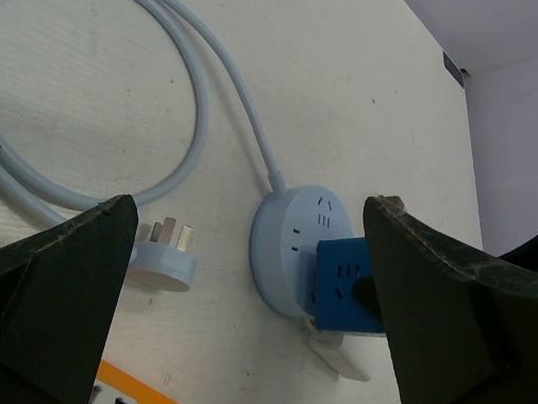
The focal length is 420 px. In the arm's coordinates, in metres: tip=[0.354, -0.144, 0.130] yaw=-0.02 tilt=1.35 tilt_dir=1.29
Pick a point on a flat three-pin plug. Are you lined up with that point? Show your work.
Flat three-pin plug: pixel (163, 261)
Spot straight below the gripper: (91, 237)
Gap right in the image ≈ 0.025 m
Gap up in the image ≈ -0.011 m
Image right, in the arm's axes = (cos(yaw), sin(yaw)) = (cos(-0.02), sin(-0.02)) = (1.000, -0.020)
Image up, in the arm's axes = (-sin(yaw), cos(yaw)) = (0.020, 1.000)
Move = gap right · image right + gap up · image up = 0.025 · (1.000, -0.020) + (-0.011) · (0.020, 1.000) = (0.025, -0.011) m
New position = tip + move = (0.354, -0.144) + (0.025, -0.011) = (0.379, -0.155) m
Length of the move = √(0.025² + (-0.011)²) = 0.027 m
Lined up (within 0.02 m)? 0.027 ≥ 0.02, so no
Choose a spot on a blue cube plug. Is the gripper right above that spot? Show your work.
Blue cube plug: pixel (345, 285)
Spot straight below the gripper: (91, 237)
Gap right in the image ≈ 0.139 m
Gap up in the image ≈ -0.019 m
Image right, in the arm's axes = (cos(yaw), sin(yaw)) = (cos(-0.02), sin(-0.02)) = (1.000, -0.020)
Image up, in the arm's axes = (-sin(yaw), cos(yaw)) = (0.020, 1.000)
Move = gap right · image right + gap up · image up = 0.139 · (1.000, -0.020) + (-0.019) · (0.020, 1.000) = (0.139, -0.022) m
New position = tip + move = (0.354, -0.144) + (0.139, -0.022) = (0.493, -0.166) m
Length of the move = √(0.139² + (-0.022)²) = 0.141 m
Lined up (within 0.02 m)? 0.141 ≥ 0.02, so no
